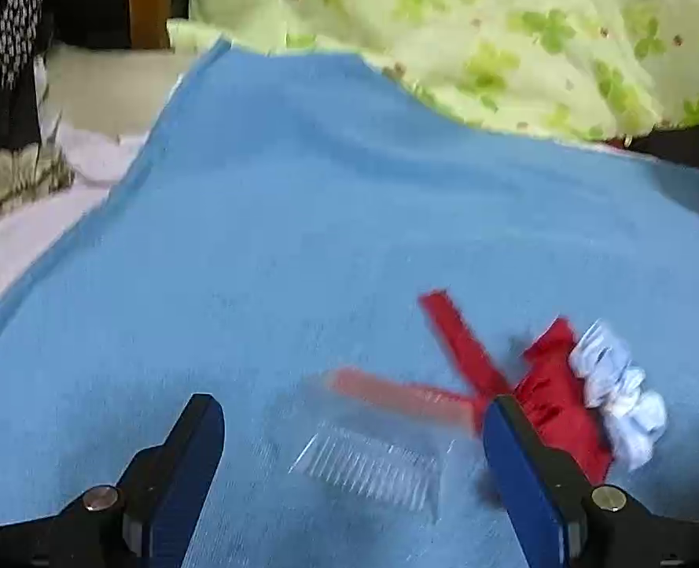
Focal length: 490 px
Distance from camera to the spot at pixel (653, 112): does it exceed 2 meters? Answer: nope
How far away from the viewer does the spot at pixel (42, 119) sit? Reply in plain English. Answer: Measured from the camera, the spot at pixel (42, 119) is 0.517 meters away.
Which one is farther, camera-wise: the spot at pixel (86, 479) or the spot at pixel (139, 78)? Reply in plain English. Answer: Measured from the camera, the farther of the spot at pixel (86, 479) and the spot at pixel (139, 78) is the spot at pixel (139, 78).
Distance of the spot at pixel (91, 220) from the lens? Reply in plain English. Answer: The range from the camera to the spot at pixel (91, 220) is 0.388 meters.
At what distance from the camera does the spot at pixel (274, 215) appear? Reply in plain English. Answer: Along the camera's viewing axis, the spot at pixel (274, 215) is 0.413 meters out.
Where along the depth axis is the spot at pixel (623, 79), counting from the camera? Reply in plain English. Answer: The distance between the camera and the spot at pixel (623, 79) comes out to 0.723 meters.
In the actual world, the spot at pixel (623, 79) is how far from the spot at pixel (91, 220)? Reply in plain English. Answer: The spot at pixel (623, 79) and the spot at pixel (91, 220) are 0.865 meters apart.
